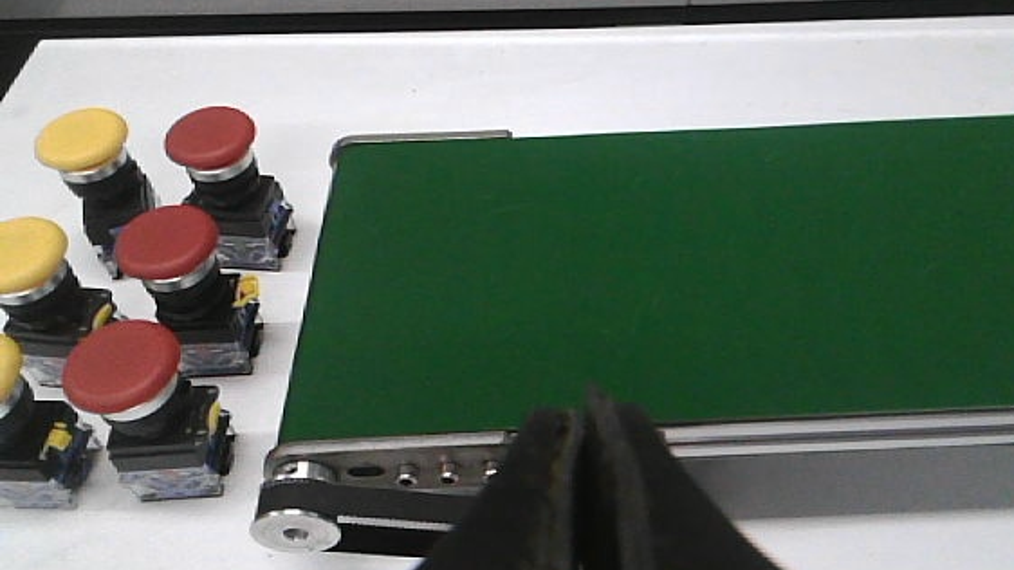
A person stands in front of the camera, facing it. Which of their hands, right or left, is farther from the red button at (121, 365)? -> left
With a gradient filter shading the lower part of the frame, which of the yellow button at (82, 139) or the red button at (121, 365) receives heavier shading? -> the red button
